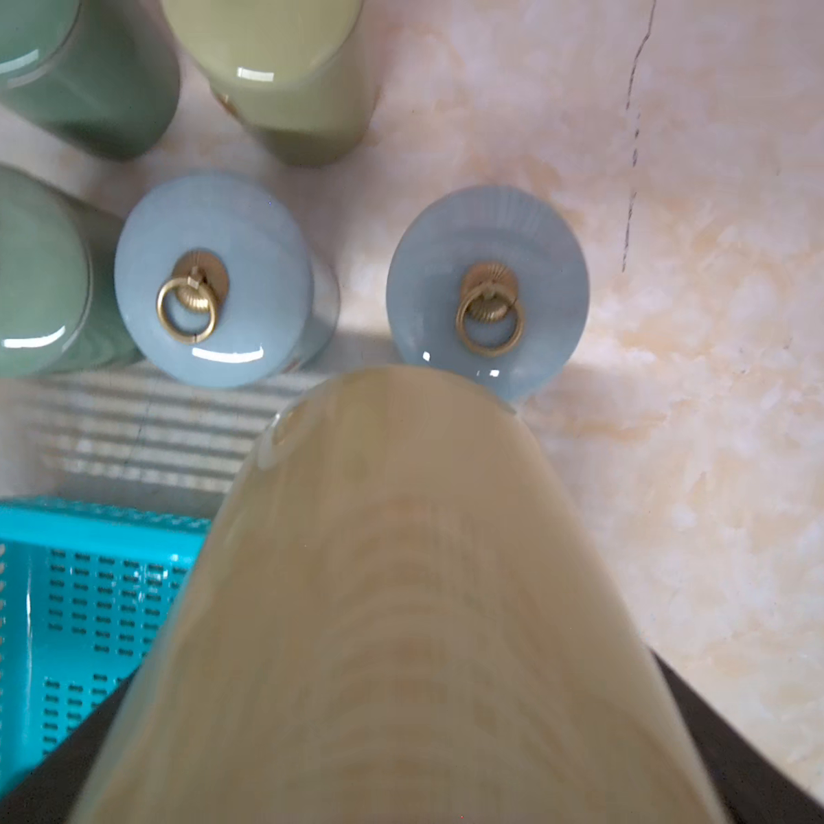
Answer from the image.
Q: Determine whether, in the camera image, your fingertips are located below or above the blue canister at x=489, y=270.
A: In the camera image, the fingertips are below the blue canister at x=489, y=270.
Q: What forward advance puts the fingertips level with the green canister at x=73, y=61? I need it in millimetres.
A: It's 167 millimetres.
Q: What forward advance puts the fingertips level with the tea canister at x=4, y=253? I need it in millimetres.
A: It's 124 millimetres.
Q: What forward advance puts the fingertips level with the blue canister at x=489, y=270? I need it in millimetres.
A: It's 113 millimetres.
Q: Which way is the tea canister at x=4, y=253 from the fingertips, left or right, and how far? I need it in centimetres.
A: 15.4 centimetres left, more or less.
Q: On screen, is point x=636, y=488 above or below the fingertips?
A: Point x=636, y=488 appears above the fingertips in the photo.
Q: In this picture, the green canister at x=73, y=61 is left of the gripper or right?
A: Left, I think.
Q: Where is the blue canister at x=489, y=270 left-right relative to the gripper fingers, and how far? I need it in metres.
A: Should be 0.036 metres right.
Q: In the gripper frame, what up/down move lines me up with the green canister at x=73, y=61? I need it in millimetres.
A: The gripper should go 122 millimetres up.
